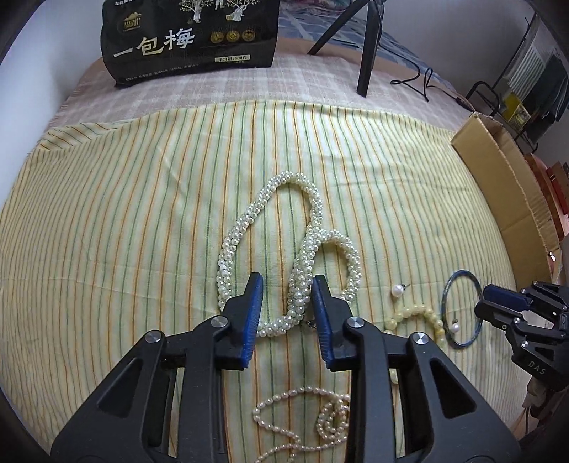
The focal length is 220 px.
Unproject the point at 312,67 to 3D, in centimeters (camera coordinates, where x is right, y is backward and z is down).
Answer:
(3.9, -25.8, -22.9)

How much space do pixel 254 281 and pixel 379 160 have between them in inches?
5.99

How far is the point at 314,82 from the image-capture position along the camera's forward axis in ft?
0.767

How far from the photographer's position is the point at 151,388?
4.1cm

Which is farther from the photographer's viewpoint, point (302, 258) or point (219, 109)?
point (219, 109)

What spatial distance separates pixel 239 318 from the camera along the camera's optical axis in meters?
0.081

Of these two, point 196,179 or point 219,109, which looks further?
point 219,109

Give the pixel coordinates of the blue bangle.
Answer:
(462, 310)

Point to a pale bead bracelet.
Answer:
(420, 316)

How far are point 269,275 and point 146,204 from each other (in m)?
0.097

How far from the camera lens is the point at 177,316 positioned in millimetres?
105

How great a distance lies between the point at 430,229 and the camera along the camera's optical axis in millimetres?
159

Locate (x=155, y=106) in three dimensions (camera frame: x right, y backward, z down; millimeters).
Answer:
(-136, -176, -124)

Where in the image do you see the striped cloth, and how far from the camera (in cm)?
(142, 221), 12.4 cm

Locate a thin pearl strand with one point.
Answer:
[305, 417]

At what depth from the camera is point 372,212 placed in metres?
0.156

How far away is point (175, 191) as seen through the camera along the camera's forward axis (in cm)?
13.8

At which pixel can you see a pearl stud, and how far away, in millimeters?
(397, 289), 130 millimeters

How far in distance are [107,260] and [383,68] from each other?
503 millimetres

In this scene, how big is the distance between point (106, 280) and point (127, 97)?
0.721ft

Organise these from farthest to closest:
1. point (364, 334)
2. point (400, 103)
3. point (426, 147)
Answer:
point (400, 103), point (426, 147), point (364, 334)

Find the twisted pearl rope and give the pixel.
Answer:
(270,221)

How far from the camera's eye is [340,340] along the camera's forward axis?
71mm
